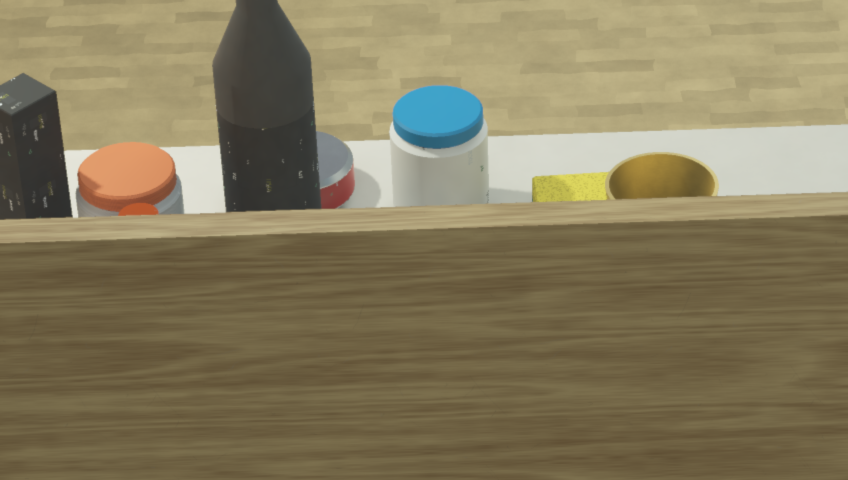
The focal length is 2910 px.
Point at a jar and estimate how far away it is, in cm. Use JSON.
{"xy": [439, 148], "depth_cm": 230.2}
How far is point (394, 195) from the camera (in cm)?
235.9
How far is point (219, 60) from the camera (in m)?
2.214
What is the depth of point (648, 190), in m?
2.271
